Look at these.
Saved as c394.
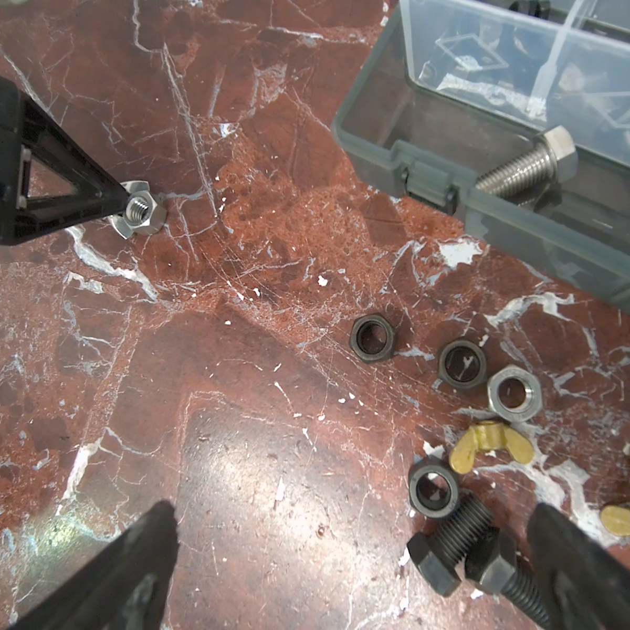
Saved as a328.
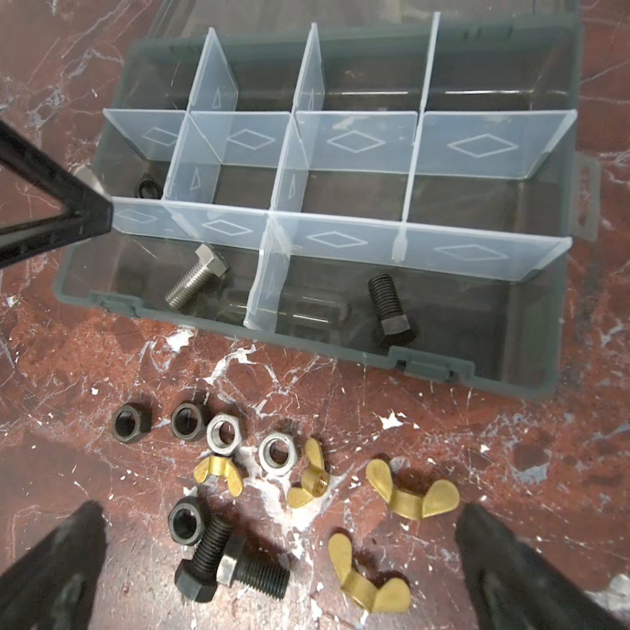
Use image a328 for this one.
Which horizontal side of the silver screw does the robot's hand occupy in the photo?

Right.

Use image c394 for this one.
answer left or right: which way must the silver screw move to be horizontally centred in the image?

Left.

